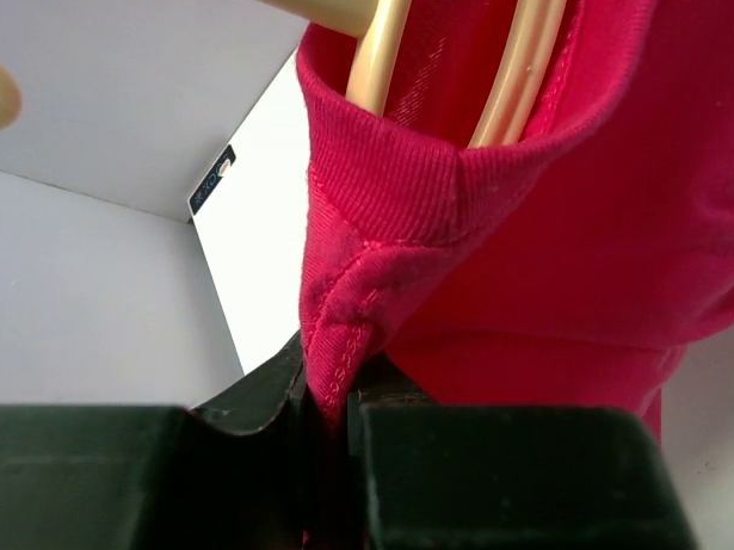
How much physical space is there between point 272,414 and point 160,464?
0.039 m

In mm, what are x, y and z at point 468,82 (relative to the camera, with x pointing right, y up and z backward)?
(20, 39, -95)

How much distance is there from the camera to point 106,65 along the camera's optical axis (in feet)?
1.627

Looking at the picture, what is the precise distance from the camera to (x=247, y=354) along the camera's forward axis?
1.719ft

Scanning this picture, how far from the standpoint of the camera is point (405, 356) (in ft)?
0.436

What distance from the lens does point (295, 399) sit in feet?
0.275

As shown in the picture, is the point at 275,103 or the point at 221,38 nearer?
the point at 221,38

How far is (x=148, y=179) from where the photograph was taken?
2.041ft

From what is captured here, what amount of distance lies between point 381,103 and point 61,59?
536 millimetres

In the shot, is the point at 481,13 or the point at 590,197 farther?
the point at 590,197

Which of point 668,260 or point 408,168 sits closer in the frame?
point 408,168

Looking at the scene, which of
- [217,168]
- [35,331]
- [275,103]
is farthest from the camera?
[217,168]

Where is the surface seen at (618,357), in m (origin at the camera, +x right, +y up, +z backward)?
(0.080, -0.026, -0.150)

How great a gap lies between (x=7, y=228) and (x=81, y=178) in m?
0.119

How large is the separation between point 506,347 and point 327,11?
10.3 cm

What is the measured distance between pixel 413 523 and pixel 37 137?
2.109ft

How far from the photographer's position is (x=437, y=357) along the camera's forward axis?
0.447ft

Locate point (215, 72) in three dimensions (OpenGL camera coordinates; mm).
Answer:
(-181, 242, -553)

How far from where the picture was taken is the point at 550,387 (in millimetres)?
147

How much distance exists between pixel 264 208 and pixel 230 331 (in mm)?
151

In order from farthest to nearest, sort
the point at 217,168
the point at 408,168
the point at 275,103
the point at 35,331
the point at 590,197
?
the point at 217,168 > the point at 275,103 > the point at 35,331 > the point at 590,197 > the point at 408,168

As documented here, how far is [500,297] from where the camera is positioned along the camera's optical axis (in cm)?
13.6

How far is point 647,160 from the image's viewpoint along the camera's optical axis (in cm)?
13.4
